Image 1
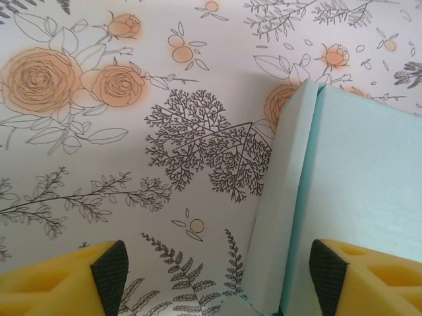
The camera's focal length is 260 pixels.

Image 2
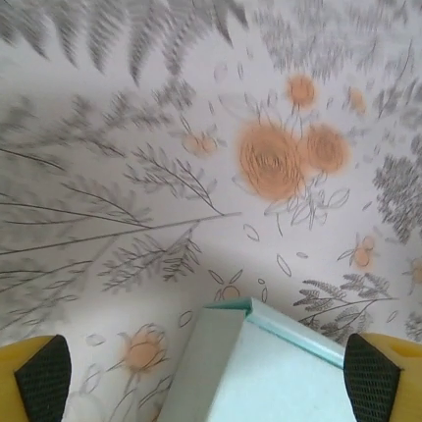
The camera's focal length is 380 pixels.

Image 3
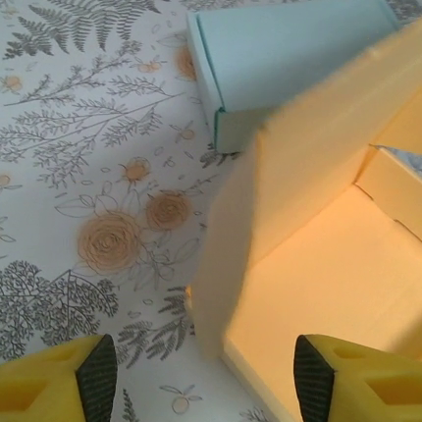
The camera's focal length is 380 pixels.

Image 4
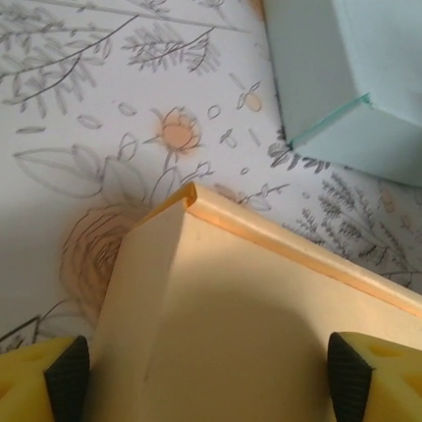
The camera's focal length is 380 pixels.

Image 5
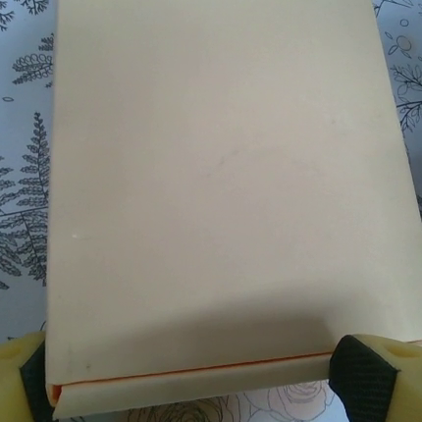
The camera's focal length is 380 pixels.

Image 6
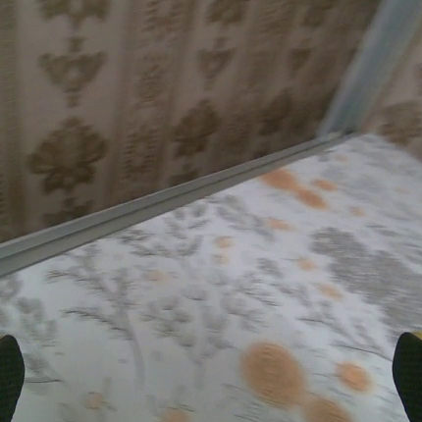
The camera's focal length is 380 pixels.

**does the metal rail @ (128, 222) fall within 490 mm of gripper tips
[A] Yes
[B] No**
A

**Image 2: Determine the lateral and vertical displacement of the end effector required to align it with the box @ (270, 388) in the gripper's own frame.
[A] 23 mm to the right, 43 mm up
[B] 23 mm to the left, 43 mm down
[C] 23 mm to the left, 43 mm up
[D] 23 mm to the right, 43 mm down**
D

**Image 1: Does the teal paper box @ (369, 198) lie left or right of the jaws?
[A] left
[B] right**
B

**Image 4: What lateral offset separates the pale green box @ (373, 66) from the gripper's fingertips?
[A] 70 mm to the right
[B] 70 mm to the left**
A

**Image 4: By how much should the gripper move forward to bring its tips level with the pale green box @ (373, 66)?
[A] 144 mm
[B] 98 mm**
B

